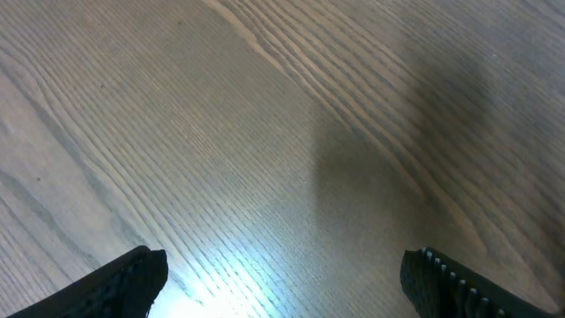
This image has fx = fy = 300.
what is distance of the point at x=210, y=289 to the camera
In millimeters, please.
Approximately 241 millimeters.
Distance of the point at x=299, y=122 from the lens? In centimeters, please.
Approximately 25.9 centimeters.
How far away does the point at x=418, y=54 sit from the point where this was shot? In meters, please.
Approximately 0.260 meters.
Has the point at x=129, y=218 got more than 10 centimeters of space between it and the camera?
Yep.
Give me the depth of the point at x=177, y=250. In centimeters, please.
Approximately 25.0 centimeters.
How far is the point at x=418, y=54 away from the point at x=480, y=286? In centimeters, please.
Approximately 24.1 centimeters.
